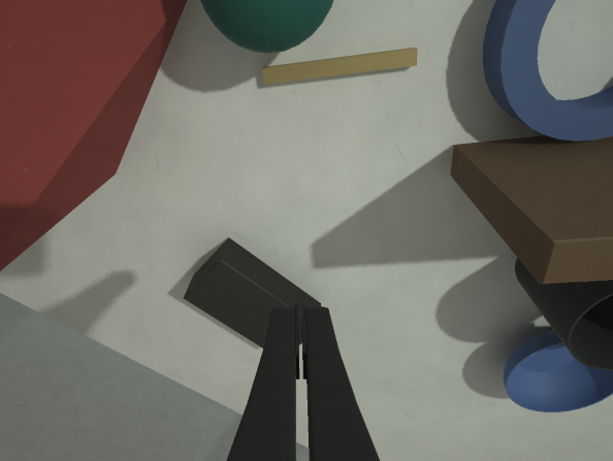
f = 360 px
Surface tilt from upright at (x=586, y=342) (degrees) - 0°
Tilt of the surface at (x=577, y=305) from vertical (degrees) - 0°
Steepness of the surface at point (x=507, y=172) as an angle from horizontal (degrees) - 90°
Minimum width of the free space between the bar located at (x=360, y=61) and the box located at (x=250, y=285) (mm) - 117 millimeters
